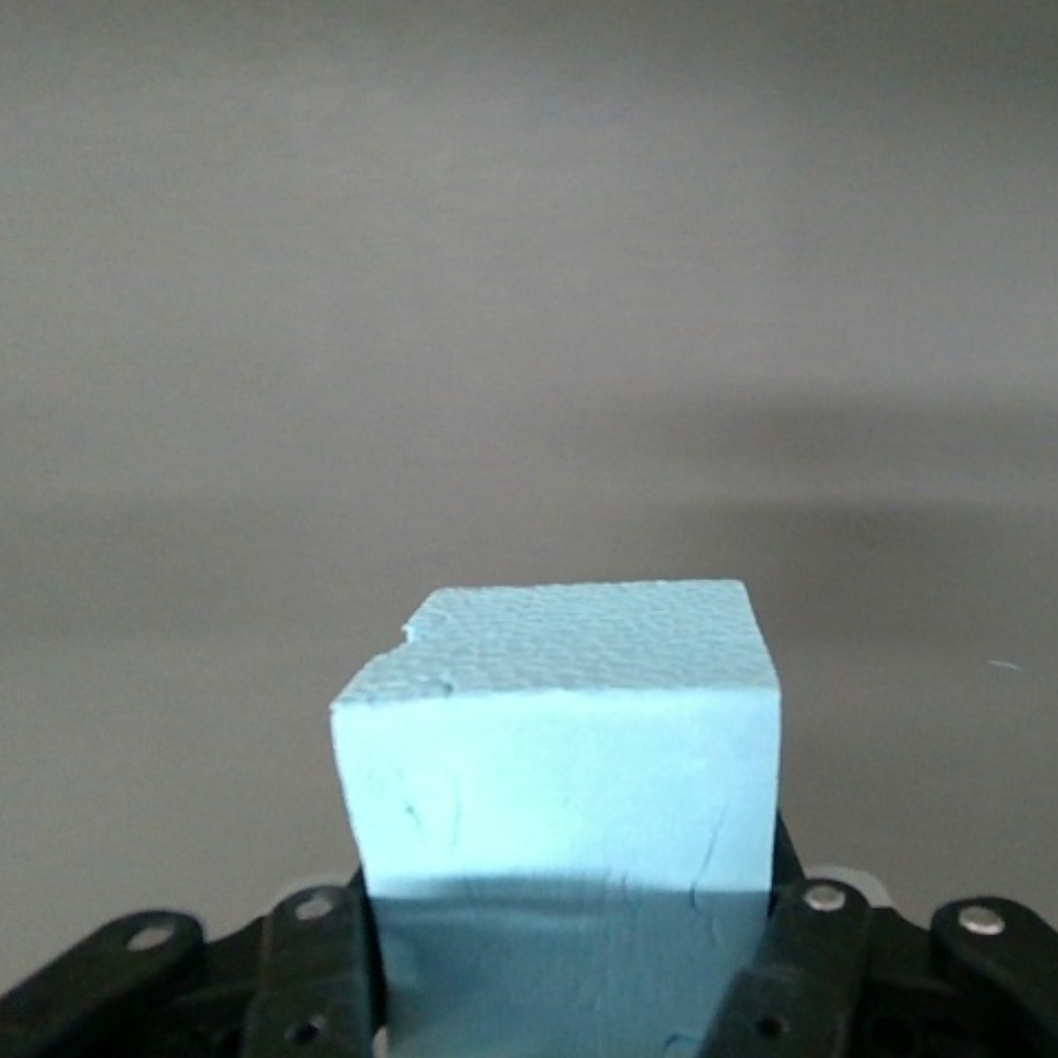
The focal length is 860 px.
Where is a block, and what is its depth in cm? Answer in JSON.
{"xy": [560, 750], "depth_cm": 10.9}
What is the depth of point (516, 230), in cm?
37.4
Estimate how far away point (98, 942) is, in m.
0.105
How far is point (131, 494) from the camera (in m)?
0.415
